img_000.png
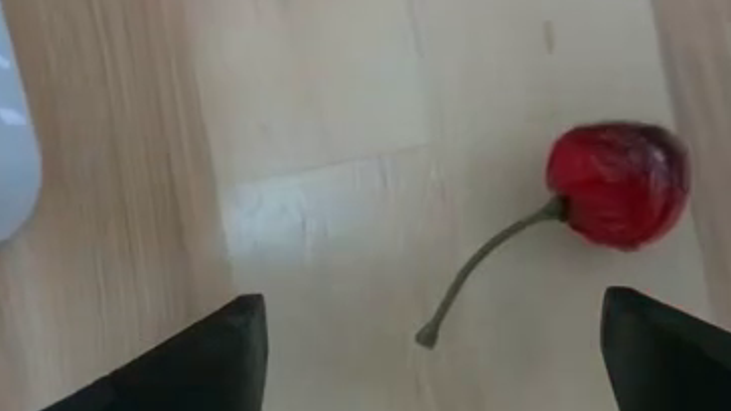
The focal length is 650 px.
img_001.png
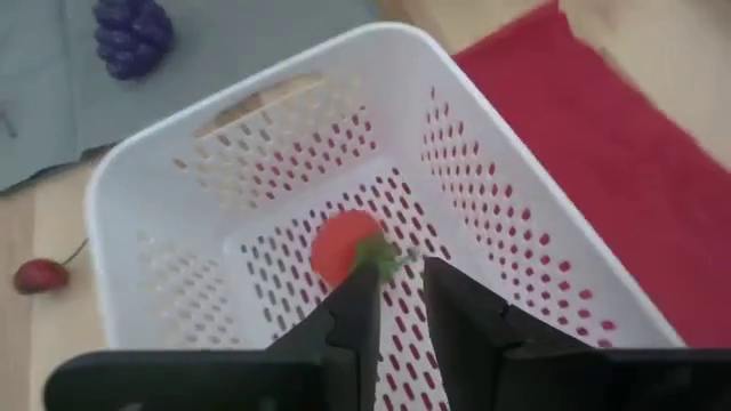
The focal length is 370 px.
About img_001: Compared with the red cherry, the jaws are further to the right in the image.
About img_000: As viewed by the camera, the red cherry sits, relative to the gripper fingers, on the right.
